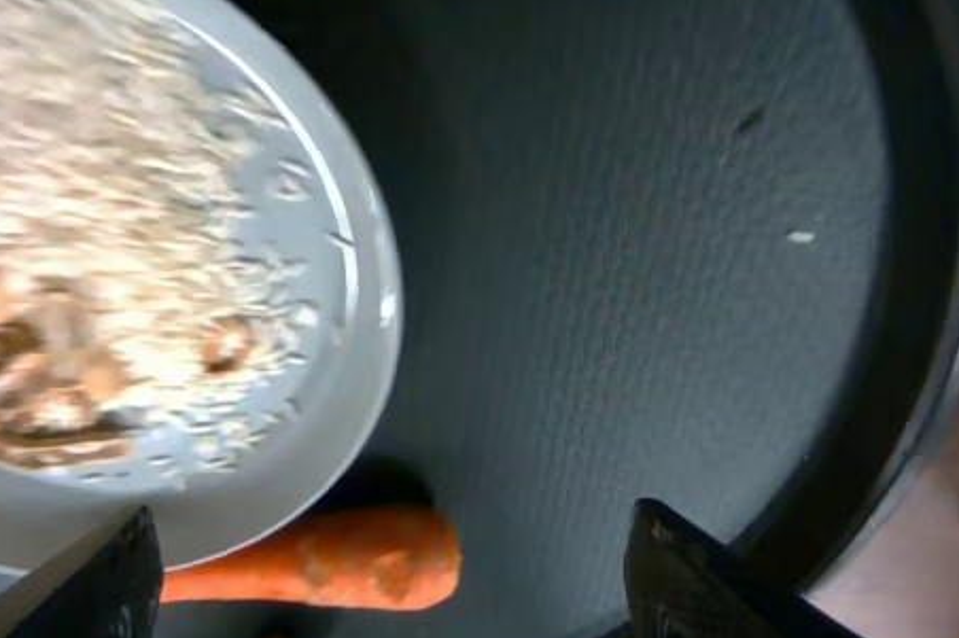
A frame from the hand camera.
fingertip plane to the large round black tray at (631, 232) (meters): 0.112
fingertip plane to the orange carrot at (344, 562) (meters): 0.081
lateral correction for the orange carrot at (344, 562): left
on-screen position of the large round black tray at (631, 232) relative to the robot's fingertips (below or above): above
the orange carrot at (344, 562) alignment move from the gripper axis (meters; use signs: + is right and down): -0.016, 0.092
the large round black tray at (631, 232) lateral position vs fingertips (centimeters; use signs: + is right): 6.6
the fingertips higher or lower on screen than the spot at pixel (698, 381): lower
